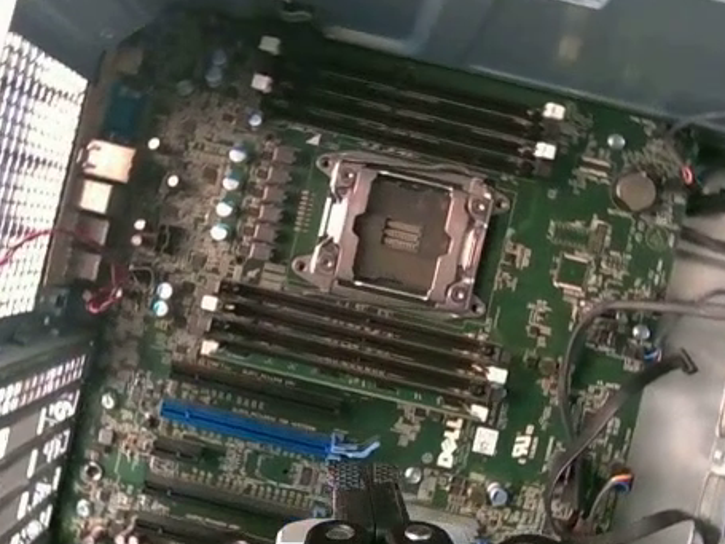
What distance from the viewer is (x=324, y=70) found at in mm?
326

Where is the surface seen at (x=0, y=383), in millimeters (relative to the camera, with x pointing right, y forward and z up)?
(-138, 234, -43)

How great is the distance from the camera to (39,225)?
0.276 meters

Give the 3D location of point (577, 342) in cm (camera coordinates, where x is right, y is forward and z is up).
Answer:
(11.1, 33.1, -3.6)

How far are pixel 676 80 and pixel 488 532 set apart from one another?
240 mm

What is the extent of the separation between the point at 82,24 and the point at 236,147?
9.6cm

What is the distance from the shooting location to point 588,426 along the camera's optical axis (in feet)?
1.003

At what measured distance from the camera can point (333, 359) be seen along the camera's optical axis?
331 millimetres

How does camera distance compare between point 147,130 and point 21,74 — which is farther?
point 147,130

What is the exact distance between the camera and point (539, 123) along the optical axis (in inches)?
12.51

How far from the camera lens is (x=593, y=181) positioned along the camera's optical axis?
0.334 metres

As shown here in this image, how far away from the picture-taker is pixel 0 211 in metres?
0.240

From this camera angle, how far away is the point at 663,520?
0.315 meters

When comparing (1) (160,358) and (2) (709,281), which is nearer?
(1) (160,358)

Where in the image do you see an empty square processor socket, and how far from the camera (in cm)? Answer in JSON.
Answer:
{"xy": [399, 230], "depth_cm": 32.9}

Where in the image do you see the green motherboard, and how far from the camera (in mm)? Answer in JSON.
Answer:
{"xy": [576, 254], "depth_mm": 335}

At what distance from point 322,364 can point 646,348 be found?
168mm

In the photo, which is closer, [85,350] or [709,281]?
[85,350]

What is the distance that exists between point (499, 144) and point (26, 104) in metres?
0.222
